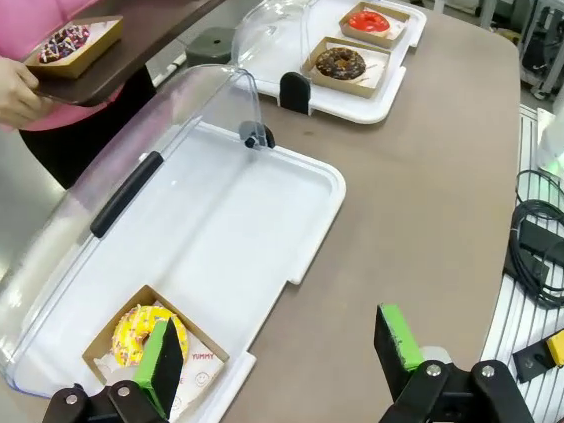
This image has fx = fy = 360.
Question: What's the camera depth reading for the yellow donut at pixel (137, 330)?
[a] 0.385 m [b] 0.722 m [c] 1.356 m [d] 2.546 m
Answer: a

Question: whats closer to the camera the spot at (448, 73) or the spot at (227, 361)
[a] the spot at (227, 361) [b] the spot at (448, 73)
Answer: a

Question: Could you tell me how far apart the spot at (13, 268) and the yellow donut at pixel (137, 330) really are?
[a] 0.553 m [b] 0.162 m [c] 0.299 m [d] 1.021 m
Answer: b

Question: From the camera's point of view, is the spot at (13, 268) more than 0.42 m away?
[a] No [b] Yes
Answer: a

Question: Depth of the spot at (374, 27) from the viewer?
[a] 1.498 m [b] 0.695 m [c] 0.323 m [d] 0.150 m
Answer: b

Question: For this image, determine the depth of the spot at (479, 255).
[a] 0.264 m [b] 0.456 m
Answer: b

